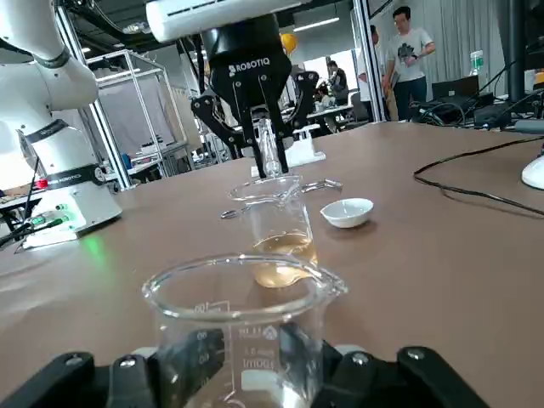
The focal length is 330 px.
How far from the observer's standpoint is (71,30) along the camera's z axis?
1260mm

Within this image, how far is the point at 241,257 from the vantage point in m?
0.257

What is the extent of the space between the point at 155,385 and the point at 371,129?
1289 millimetres

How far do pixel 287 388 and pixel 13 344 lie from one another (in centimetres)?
38.8

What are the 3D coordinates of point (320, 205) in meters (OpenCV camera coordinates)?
(0.080, 0.000, 0.556)

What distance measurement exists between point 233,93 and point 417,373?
0.970 ft

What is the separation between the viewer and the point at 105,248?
62.1 centimetres

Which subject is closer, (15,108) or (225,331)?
(225,331)

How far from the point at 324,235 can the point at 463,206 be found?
0.178m

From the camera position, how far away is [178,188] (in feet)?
3.570

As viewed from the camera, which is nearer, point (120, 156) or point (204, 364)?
point (204, 364)

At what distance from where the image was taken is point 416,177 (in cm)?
56.4

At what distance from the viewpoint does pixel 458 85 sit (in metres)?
1.183

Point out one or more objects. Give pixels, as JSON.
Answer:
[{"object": "amber beaker", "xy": [279, 229]}, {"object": "empty glass beaker", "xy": [242, 331]}]

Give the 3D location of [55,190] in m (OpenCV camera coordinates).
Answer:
(-0.509, -0.034, 0.765)

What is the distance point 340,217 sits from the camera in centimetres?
43.9

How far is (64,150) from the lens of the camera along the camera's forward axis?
746 millimetres

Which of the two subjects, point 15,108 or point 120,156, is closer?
point 15,108
